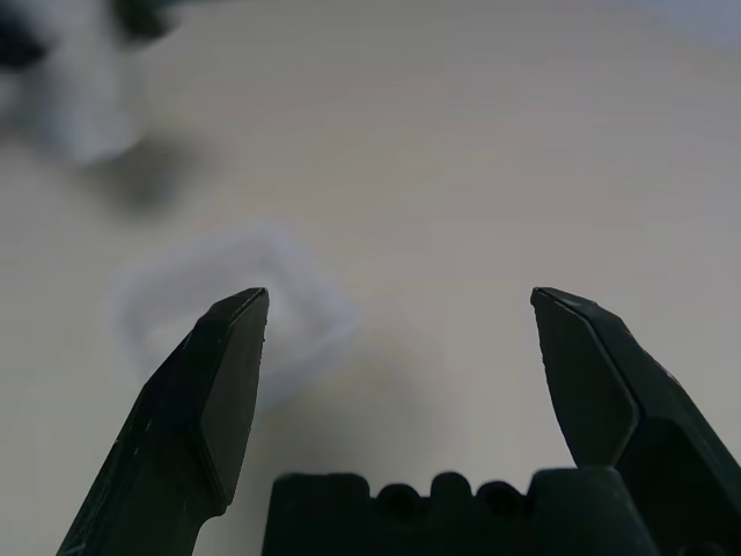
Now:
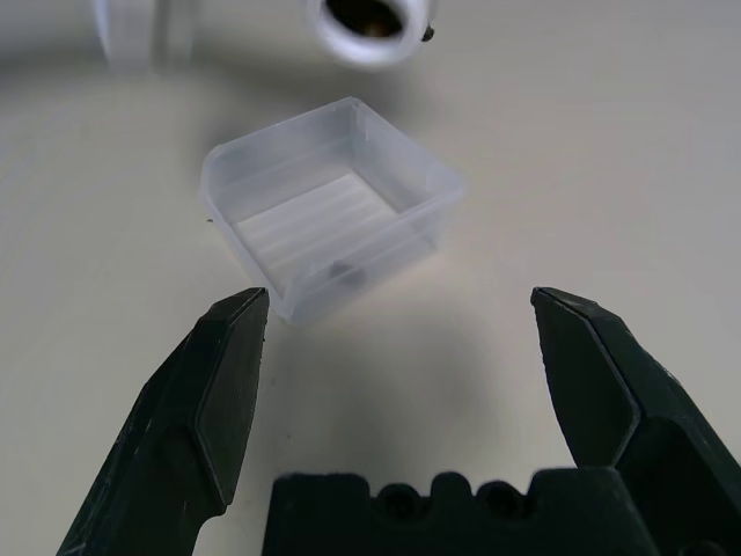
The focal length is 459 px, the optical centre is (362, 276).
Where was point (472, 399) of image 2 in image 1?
hidden
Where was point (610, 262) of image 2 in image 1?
[494, 391]
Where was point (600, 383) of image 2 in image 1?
on the gripper
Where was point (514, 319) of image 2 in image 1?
[400, 450]
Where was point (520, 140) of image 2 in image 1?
[424, 263]
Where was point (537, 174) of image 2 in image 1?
[436, 298]
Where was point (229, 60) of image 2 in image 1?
[162, 166]
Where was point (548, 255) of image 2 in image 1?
[438, 383]
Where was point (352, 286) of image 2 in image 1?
hidden
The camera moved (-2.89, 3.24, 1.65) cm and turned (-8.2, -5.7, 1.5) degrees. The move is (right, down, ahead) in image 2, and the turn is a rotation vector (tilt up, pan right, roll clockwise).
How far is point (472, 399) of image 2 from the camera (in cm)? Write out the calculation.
Match in image 1: hidden, so can't triangulate
Estimated depth ≈ 19.3 cm
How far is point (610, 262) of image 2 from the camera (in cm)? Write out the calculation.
Match in image 1: (494, 391)
Lens distortion: small
Without the rotation = (494, 391) rotated by (8.2, 5.7, -1.5) degrees = (543, 322)
Shift in x = 543 - 610 = -67 px
Pixels from centre = 543 - 362 = 181 px
Depth = (focal length · move right - pixels from centre · move ahead) / shift = (459 · (-2.89) - 181 · 1.65) / (-67) = (-1326.51 - 298.65) / (-67) = -1625.16 / (-67) = 24.3 cm
